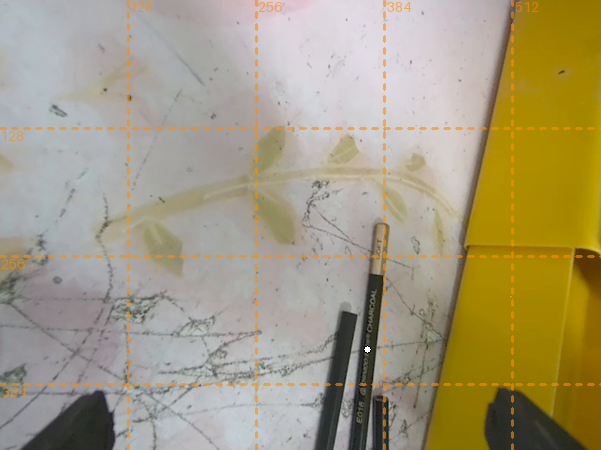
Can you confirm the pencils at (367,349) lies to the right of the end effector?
Yes.
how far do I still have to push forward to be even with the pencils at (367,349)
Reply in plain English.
Looking down the gripper's axis, the fingertips are behind the pencils at (367,349) by 80 mm.
